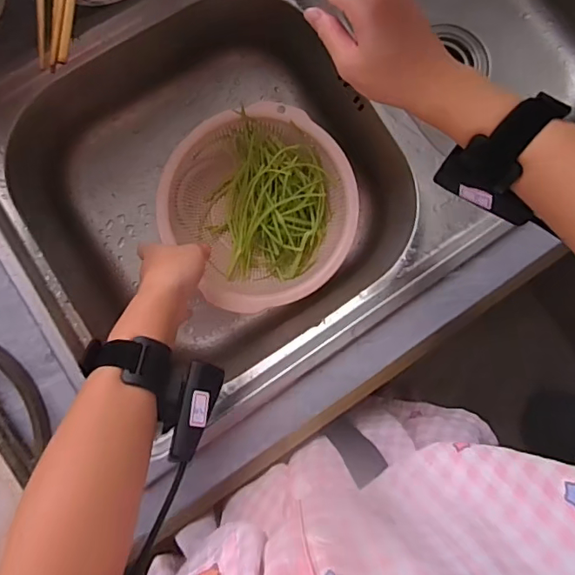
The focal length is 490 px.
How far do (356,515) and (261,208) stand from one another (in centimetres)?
37.1

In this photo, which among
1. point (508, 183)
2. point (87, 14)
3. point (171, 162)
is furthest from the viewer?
point (171, 162)

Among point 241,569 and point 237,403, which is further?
point 237,403

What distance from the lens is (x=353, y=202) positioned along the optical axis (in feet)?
1.836

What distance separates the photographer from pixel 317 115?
616mm

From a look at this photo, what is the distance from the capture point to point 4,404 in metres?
0.453

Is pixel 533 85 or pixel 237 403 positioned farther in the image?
pixel 533 85

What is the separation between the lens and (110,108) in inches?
23.47

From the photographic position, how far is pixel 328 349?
0.477 metres

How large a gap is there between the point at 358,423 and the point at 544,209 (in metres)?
0.289

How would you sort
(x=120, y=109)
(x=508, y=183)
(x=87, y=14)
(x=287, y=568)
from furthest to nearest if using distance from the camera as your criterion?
1. (x=120, y=109)
2. (x=87, y=14)
3. (x=508, y=183)
4. (x=287, y=568)

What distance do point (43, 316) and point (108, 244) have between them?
172 mm

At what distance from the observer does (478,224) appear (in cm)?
48.4

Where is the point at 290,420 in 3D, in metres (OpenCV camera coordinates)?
(0.001, 0.112, 0.483)

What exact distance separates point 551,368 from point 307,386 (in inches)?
49.85

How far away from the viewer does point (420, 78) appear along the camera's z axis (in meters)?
0.305

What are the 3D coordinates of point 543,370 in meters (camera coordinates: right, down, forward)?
(0.730, 0.211, 1.528)

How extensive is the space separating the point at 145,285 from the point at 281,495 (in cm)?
19.8

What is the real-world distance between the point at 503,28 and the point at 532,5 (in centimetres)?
4.4

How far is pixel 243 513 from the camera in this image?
44.7 centimetres

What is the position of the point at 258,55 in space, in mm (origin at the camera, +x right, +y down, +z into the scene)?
(-38, -308, 601)

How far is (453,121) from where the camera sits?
0.992ft

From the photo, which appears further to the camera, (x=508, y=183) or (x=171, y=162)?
(x=171, y=162)
